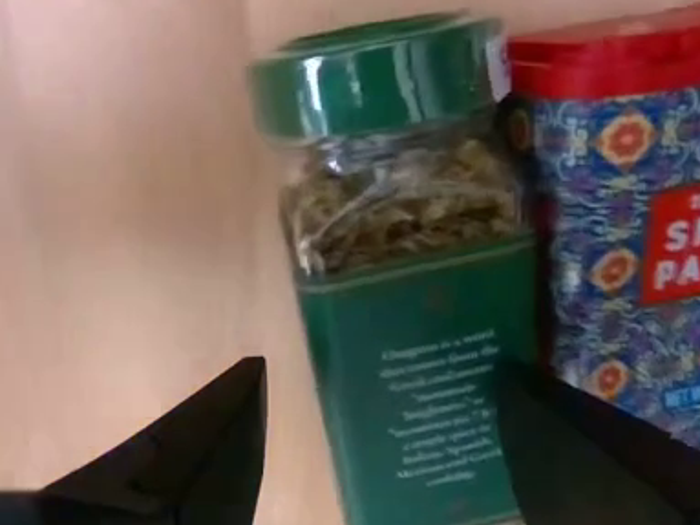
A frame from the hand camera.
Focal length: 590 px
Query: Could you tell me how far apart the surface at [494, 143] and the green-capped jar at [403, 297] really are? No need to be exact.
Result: About 3 centimeters.
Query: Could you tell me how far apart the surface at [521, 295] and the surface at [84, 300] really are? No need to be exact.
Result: About 10 centimeters.
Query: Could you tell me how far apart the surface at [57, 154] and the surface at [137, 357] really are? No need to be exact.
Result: About 5 centimeters.
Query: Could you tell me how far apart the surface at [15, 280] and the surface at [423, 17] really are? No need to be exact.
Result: About 11 centimeters.
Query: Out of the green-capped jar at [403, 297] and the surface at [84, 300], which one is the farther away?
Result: The surface at [84, 300].
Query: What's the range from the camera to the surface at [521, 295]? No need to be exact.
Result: About 11 centimeters.
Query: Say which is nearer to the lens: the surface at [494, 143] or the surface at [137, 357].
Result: The surface at [494, 143].
